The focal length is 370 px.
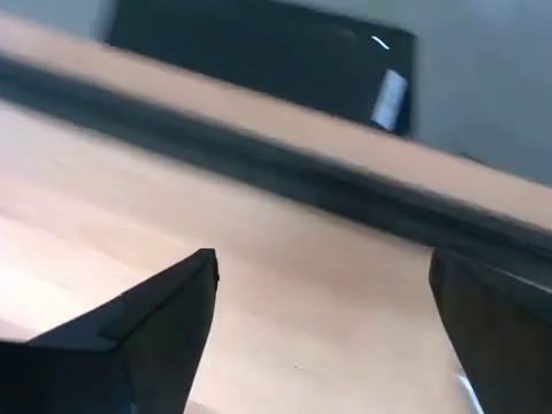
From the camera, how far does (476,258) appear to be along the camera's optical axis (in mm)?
136

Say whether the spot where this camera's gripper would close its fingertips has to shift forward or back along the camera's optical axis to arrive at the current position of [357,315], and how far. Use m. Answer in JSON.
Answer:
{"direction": "forward", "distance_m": 0.044}

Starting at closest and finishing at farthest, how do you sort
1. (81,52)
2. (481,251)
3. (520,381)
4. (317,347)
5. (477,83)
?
(520,381) → (481,251) → (317,347) → (81,52) → (477,83)

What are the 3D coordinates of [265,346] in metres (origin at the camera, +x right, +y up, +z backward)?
(-0.004, -0.059, -0.160)

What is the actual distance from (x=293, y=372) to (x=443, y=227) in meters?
0.085

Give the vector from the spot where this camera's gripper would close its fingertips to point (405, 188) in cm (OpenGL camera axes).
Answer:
(3.3, 2.5, -3.0)

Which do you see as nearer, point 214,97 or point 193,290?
point 193,290

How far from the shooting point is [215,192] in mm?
166

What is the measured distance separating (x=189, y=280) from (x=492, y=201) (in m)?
0.118

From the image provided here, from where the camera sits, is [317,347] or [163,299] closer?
[163,299]

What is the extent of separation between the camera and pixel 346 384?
153 mm

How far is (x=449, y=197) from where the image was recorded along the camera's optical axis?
0.458 ft

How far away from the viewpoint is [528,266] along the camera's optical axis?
0.131m

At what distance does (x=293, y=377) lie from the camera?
0.516 ft

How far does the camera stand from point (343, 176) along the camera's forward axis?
143 millimetres

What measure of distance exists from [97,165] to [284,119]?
90mm

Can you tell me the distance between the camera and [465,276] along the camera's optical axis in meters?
0.088

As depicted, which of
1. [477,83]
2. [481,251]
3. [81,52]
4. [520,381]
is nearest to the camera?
[520,381]

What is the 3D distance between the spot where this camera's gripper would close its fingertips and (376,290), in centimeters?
5.3

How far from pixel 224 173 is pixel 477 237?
0.100 meters

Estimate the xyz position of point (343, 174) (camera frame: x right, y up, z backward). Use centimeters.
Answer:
(2.6, 1.3, -14.3)

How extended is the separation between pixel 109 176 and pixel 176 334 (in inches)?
4.70

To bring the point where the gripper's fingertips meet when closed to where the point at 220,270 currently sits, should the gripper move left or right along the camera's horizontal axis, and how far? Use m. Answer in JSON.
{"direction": "left", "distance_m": 0.040}

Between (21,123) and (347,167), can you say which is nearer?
(347,167)

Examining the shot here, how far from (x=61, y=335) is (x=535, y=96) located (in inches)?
30.65

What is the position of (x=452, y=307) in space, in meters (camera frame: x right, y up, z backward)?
(0.046, -0.026, -0.095)

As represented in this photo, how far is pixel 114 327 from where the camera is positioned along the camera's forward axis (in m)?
0.064
